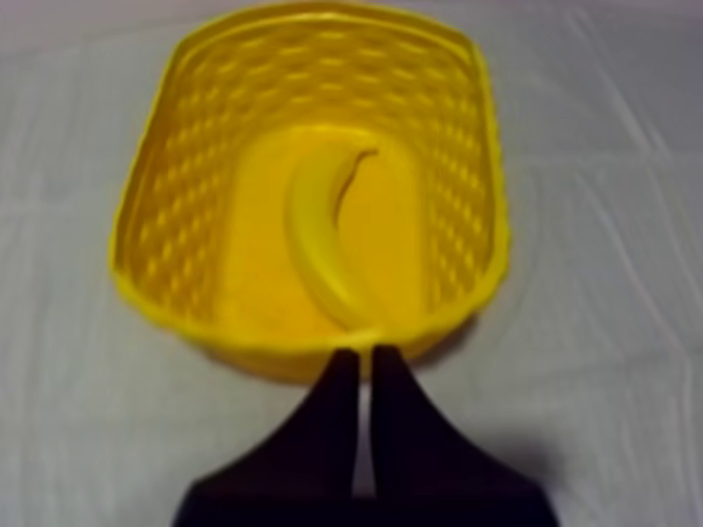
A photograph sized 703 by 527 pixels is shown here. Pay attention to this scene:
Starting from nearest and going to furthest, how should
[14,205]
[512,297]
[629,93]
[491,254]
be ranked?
[491,254] → [512,297] → [14,205] → [629,93]

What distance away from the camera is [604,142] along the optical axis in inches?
15.60

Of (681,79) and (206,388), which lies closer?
(206,388)

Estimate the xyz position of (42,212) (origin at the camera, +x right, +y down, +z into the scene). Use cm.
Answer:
(-23.1, -3.8, 35.9)

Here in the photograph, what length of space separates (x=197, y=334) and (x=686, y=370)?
0.302 metres

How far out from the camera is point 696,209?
0.368 meters

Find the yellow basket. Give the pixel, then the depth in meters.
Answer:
[166,182], 0.279 meters

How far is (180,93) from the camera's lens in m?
0.297

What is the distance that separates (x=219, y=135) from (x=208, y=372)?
15.3 cm

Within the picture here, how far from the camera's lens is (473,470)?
0.076 metres

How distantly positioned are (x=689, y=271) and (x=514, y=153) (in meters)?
0.159

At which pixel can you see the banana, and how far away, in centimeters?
(326, 238), 33.0 centimeters

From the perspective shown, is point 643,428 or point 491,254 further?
point 643,428

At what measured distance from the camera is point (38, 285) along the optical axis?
0.331 m

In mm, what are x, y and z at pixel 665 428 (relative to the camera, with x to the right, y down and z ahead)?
(195, 104, 290)

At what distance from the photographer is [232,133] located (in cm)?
35.7

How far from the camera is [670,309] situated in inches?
12.94

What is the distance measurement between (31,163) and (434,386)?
1.150ft

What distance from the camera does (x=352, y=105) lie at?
37.4 centimetres
